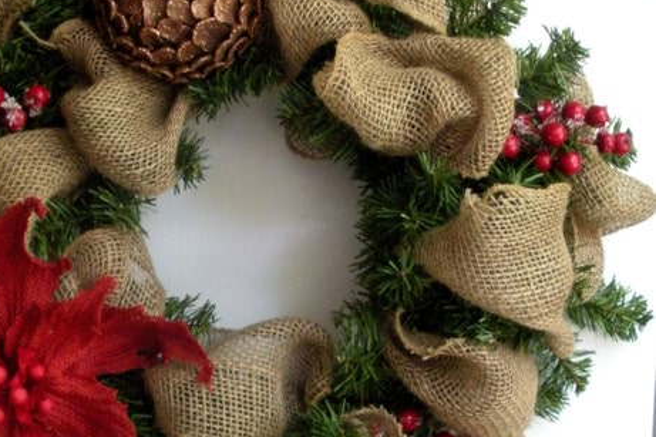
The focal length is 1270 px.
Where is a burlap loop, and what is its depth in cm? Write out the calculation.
Pixel: (424, 96)
Edge pixels: (315, 76), (512, 111)
Span in pixels = sqrt((512 - 315)**2 + (111 - 76)**2) = 200 px
Physical span ~ 12.5 cm
Depth = focal length * physical span / span in pixels = 1270 * 12.5 / 200 = 79.4 cm
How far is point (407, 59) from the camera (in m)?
0.816
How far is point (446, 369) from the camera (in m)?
0.820
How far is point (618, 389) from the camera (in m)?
0.912
